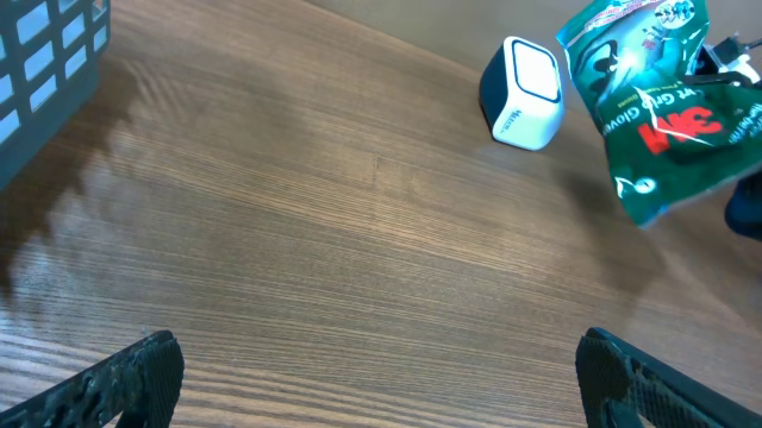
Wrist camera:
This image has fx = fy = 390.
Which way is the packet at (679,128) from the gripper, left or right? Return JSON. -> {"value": "right"}
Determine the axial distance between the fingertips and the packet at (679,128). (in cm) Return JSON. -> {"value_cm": 26.1}
